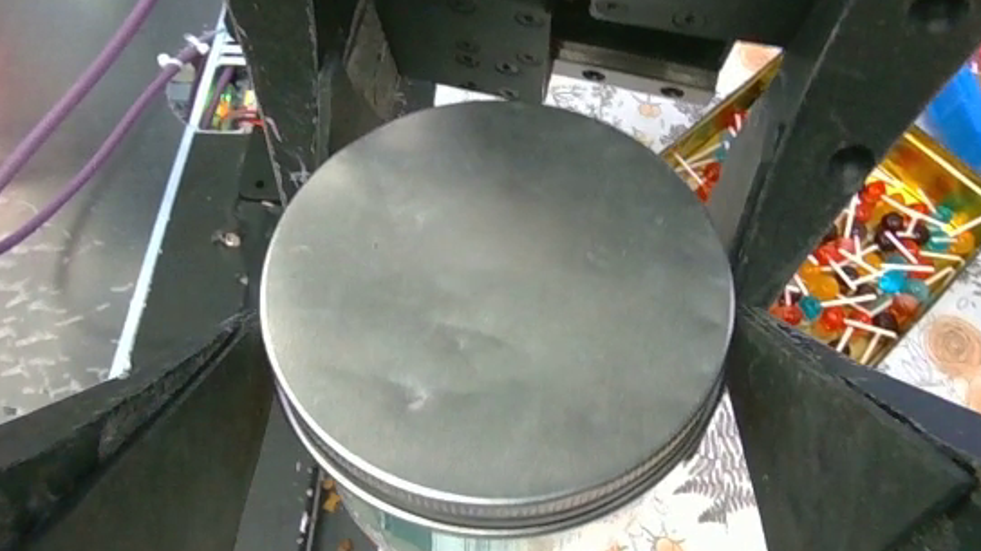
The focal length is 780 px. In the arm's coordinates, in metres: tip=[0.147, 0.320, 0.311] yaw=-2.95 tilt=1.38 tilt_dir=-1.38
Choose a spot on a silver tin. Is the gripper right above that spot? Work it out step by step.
Silver tin: pixel (495, 311)
Where the gripper would land: (498, 325)
Offset right in the image ≈ -0.001 m
Offset up in the image ≈ -0.005 m
Image right, in the arm's axes = (cos(yaw), sin(yaw)) = (cos(-2.95), sin(-2.95)) = (-0.982, -0.190)
Image up, in the arm's axes = (-sin(yaw), cos(yaw)) = (0.190, -0.982)
Move = offset right · image right + offset up · image up = -0.001 · (-0.982, -0.190) + (-0.005) · (0.190, -0.982) = (0.000, 0.005) m
Target = tip + move = (0.147, 0.320) + (0.000, 0.005) = (0.147, 0.325) m
Length of the move = √(0.000² + 0.005²) = 0.005 m
Lined up (within 0.02 m)? 0.005 < 0.02, so yes
